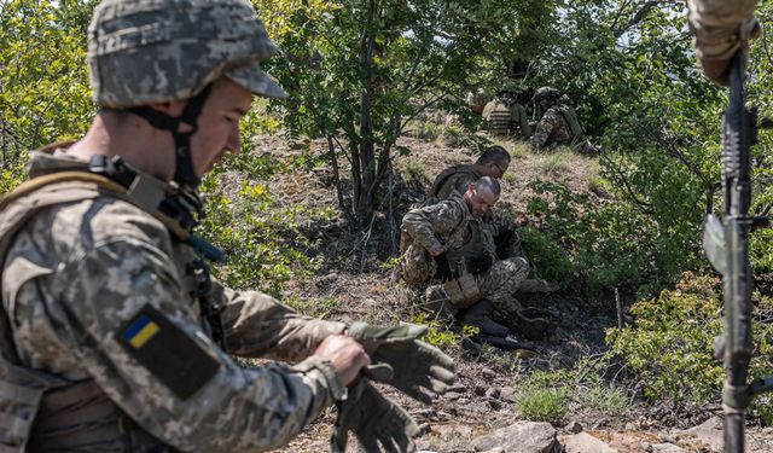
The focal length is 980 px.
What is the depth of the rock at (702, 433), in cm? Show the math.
Edges: (685, 430), (722, 430)
Real size ≈ 21.0 cm
Size in the image = 722 − 685 = 37 px
Distance from the camera = focal length × real size ÷ size in the image = 980 × 21.0 ÷ 37 = 556.2 cm
